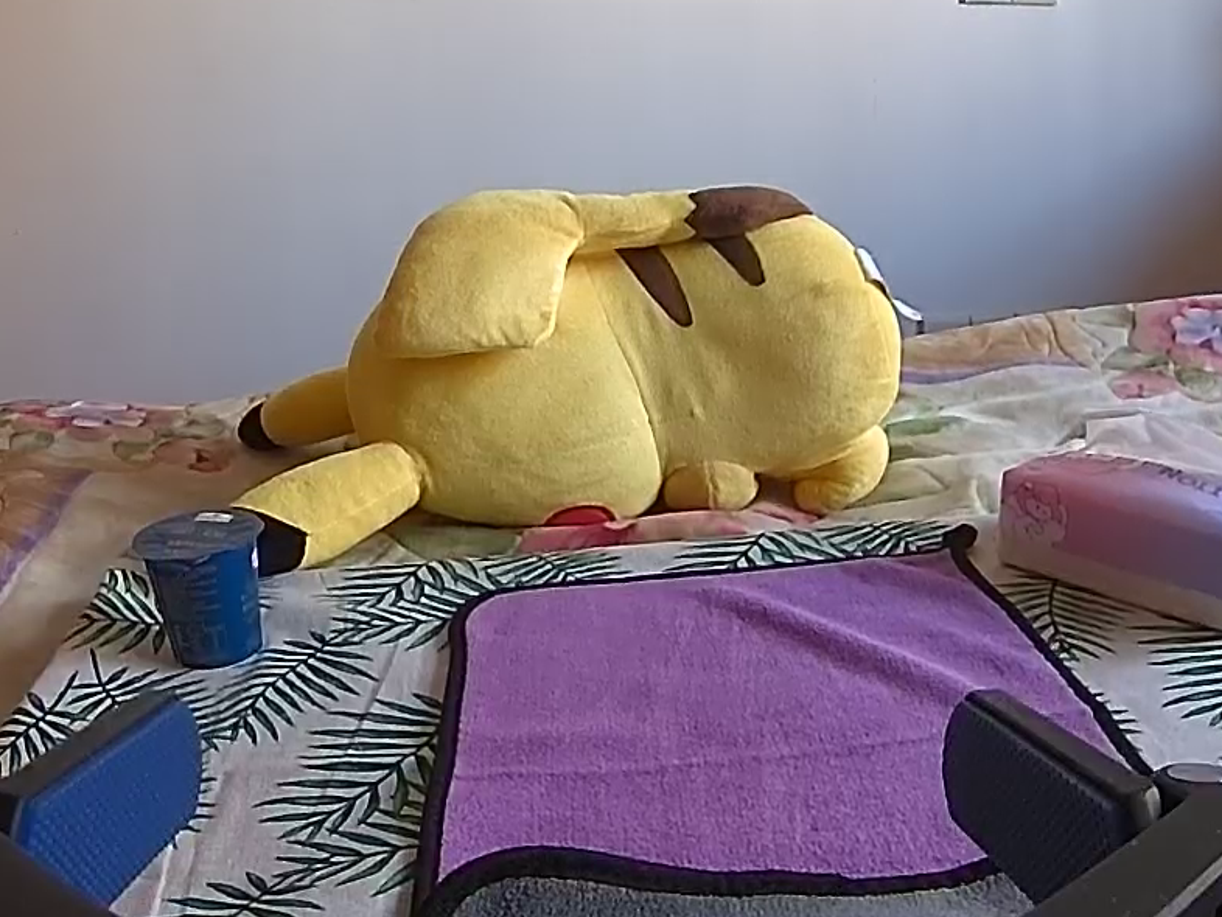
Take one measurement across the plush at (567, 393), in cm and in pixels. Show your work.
True size ~ 21.5 cm
Endpoints: (546, 192), (579, 507)
Apparent size = sqrt((579 - 546)**2 + (507 - 192)**2) = 317 px
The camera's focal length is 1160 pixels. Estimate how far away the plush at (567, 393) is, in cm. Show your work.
Depth = focal length * true size / apparent size = 1160 * 21.5 / 317 = 78.7 cm
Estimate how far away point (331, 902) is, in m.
0.375
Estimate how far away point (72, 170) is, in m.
1.720
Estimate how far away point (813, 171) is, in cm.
176.3
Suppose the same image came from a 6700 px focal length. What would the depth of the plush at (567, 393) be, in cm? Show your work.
Depth = focal length * true size / apparent size = 6700 * 21.5 / 317 = 454.4 cm
